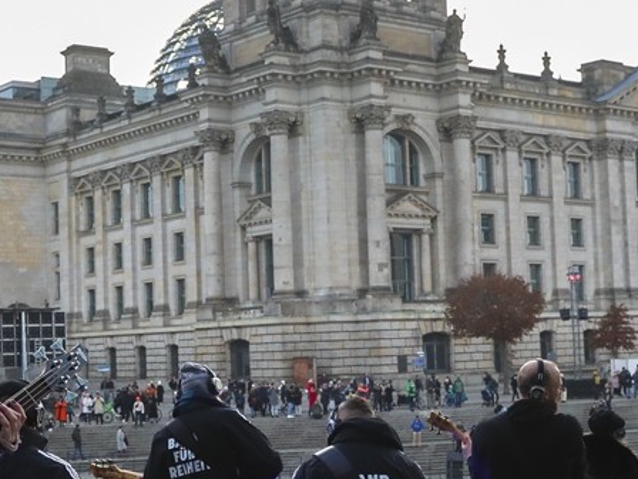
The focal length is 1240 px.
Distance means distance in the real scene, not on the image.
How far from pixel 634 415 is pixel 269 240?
873 inches

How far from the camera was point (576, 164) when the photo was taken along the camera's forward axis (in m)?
70.4

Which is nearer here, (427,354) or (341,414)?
(341,414)

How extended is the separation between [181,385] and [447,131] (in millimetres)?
56003

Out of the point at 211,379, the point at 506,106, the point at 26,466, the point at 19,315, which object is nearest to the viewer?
the point at 26,466

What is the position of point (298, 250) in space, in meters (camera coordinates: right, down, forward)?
(-1.02, 0.52, 59.97)

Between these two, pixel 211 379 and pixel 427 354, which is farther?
pixel 427 354

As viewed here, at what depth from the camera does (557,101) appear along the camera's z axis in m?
68.9

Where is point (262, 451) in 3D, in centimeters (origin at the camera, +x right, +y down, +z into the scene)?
(-36, 136, 794)

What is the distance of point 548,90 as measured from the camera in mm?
68284

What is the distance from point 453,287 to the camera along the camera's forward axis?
60877 millimetres

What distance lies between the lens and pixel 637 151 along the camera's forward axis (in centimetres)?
7288

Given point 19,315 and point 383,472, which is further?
point 19,315

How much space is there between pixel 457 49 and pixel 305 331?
16.6 m

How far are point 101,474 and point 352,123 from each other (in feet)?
168

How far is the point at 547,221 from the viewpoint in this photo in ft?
222

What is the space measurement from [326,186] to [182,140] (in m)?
11.3

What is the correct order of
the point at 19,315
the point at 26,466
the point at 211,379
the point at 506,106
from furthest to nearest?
the point at 506,106
the point at 19,315
the point at 211,379
the point at 26,466

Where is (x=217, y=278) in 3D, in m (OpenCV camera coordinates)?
(-5.29, 2.03, 63.89)

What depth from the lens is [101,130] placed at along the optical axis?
236 ft

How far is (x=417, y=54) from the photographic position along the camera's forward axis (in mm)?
62817

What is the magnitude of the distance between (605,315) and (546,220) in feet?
19.6

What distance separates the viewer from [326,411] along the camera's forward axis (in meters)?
45.1
